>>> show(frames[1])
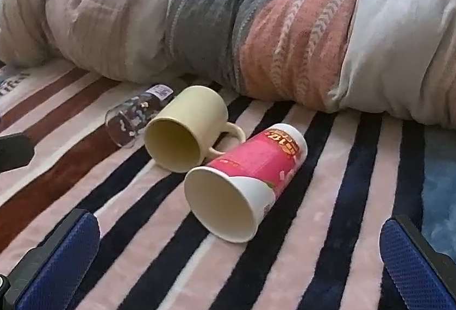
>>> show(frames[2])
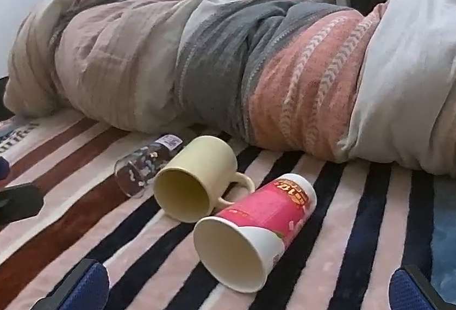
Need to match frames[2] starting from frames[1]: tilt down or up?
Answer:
up
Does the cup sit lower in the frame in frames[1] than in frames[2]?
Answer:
no
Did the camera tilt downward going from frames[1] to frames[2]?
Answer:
no
